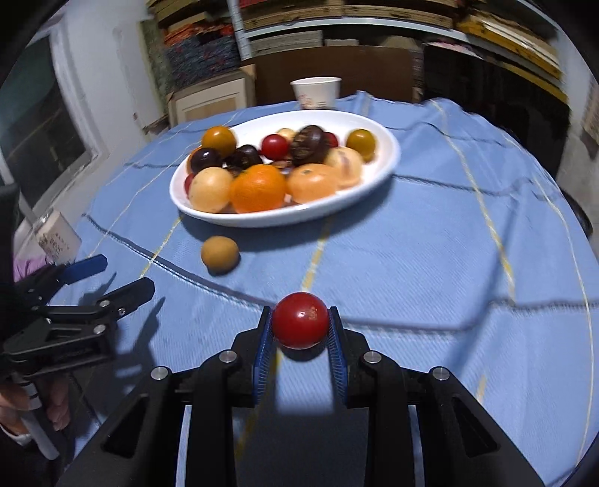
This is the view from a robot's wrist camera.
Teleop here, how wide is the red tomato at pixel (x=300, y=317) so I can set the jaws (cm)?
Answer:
2.7
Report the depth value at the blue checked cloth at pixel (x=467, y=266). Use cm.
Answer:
14.4
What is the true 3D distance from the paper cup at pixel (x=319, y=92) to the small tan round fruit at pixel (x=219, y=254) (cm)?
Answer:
28.1
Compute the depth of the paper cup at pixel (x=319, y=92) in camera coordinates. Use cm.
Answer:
27.8
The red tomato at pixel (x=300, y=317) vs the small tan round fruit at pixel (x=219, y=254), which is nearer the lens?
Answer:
red tomato
